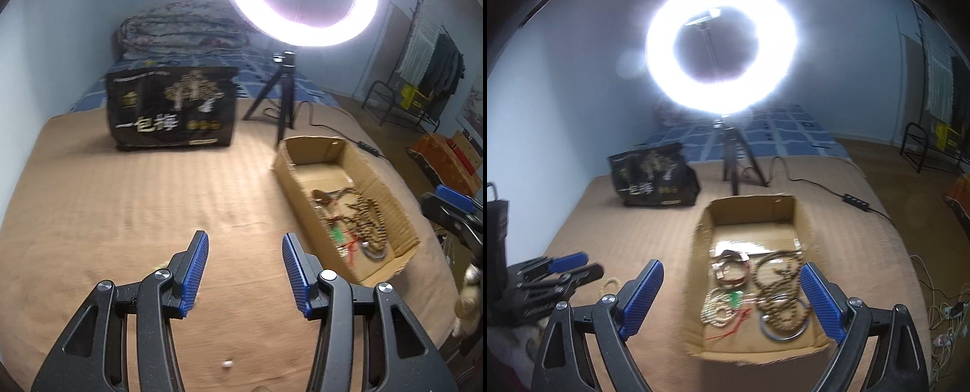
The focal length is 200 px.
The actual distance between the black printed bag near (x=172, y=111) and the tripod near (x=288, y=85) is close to 21.7 cm.
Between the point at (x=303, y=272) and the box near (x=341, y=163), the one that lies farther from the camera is the box near (x=341, y=163).
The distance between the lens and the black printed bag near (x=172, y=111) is 30.7 cm.
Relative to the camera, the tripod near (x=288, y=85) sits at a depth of 32.9 cm.
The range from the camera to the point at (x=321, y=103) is 64.4 cm.
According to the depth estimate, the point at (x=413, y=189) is 98.4 cm from the camera.
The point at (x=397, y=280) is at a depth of 24.5 cm.
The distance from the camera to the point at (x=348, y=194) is 34.1 cm.
